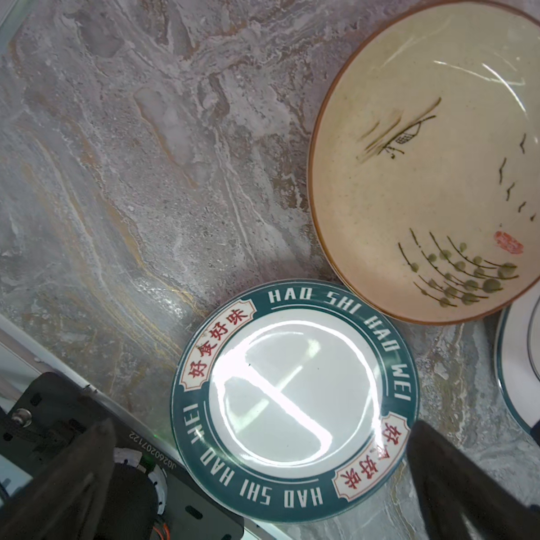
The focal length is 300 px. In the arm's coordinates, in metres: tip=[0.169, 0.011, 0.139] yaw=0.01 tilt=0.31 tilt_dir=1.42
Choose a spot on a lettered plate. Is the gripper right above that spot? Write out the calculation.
Lettered plate: pixel (295, 396)
Going straight down, the gripper lands at: (248, 312)
Error right in the picture ≈ 0.036 m
Error up in the picture ≈ -0.066 m
Picture right, in the arm's axes = (cos(yaw), sin(yaw)) = (cos(0.01), sin(0.01)) = (1.000, 0.010)
Picture up, in the arm's axes = (-sin(yaw), cos(yaw)) = (-0.010, 1.000)
Move = error right × picture right + error up × picture up = 0.036 × (1.000, 0.010) + (-0.066) × (-0.010, 1.000) = (0.037, -0.066) m
Target = tip + move = (0.169, 0.011) + (0.037, -0.066) = (0.206, -0.055) m
Length of the move = √(0.037² + (-0.066)²) = 0.076 m
Lined up (within 0.02 m)? 0.076 ≥ 0.02, so no
